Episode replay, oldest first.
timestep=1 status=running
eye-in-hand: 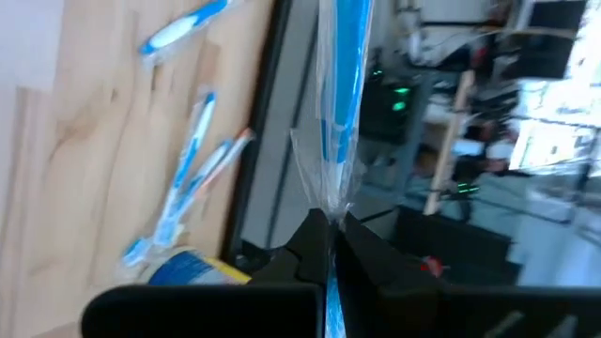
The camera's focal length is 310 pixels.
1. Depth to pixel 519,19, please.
280.6 cm
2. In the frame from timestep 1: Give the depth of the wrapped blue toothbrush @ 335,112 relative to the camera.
10.0 cm
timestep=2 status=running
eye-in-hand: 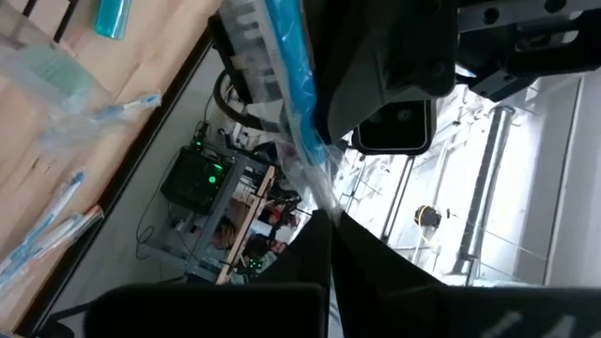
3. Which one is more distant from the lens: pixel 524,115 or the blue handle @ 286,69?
pixel 524,115
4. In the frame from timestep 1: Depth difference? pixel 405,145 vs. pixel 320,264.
280.7 cm
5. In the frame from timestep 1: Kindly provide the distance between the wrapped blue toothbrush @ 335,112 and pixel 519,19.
365.4 cm
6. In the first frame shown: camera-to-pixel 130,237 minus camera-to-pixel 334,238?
23.6 cm
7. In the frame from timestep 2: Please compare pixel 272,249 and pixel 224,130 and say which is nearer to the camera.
pixel 272,249
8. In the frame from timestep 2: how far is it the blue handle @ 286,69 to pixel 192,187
304.1 cm
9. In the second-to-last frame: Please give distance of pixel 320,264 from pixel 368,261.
1.1 cm
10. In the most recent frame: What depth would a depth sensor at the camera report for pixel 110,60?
36.9 cm
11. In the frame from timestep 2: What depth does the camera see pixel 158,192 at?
287.3 cm
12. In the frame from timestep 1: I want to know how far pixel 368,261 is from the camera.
6.8 cm
